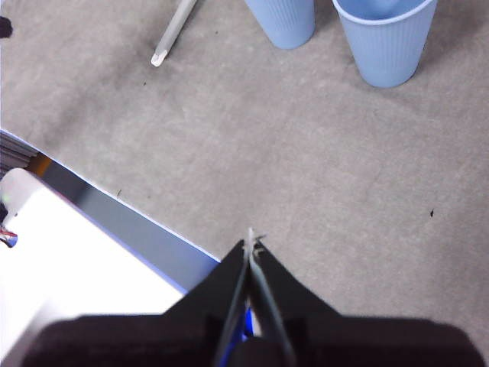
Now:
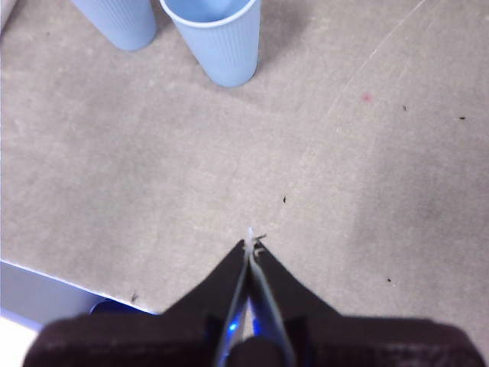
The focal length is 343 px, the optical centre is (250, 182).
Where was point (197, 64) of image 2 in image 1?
[351, 64]
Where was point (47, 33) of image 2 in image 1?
[216, 32]
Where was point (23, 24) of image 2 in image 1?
[198, 23]
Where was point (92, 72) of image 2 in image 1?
[250, 68]
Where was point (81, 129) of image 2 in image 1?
[235, 120]
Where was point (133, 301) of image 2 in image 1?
hidden
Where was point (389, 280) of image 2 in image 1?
out of view
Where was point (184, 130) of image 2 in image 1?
[329, 128]
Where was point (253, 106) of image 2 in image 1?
[407, 109]
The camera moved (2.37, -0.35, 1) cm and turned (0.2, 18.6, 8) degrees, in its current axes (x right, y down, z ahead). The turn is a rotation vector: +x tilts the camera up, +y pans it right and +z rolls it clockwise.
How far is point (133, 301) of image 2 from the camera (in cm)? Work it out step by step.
In image 1: hidden, so can't triangulate
Depth ≈ 31.5 cm
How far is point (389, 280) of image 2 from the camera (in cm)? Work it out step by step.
In image 1: out of view, so can't triangulate
Depth ≈ 30.0 cm
